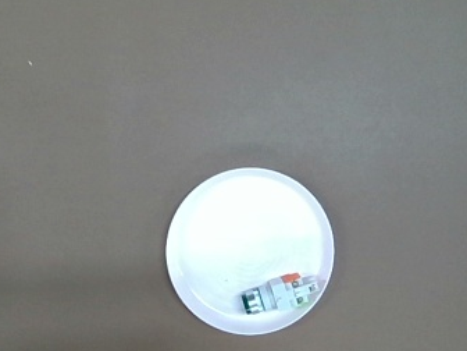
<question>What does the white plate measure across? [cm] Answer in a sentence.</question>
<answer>It measures about 18.6 cm.</answer>
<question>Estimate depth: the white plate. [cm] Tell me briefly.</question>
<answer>59.8 cm.</answer>
